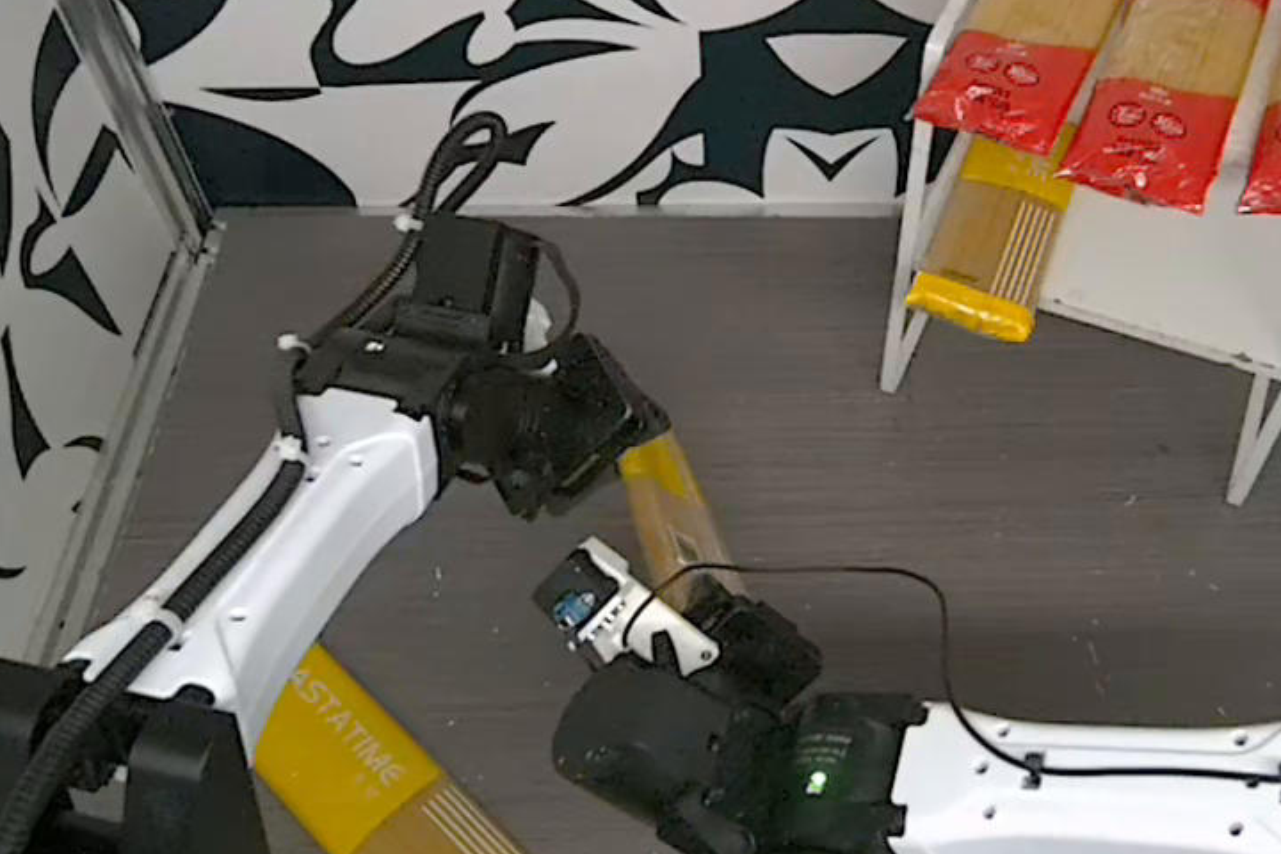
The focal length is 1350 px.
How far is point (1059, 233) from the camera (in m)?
0.999
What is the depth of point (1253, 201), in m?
0.778
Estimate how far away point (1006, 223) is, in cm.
98.3
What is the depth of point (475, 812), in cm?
87.2
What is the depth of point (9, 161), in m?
1.008
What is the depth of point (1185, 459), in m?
1.079
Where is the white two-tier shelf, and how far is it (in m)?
(999, 239), 0.971 m
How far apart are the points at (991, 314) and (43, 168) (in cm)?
74.5
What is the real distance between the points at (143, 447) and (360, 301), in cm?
53.7
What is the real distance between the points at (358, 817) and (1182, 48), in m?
0.713
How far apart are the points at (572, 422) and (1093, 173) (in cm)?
33.4
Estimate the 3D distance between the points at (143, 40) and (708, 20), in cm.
47.8
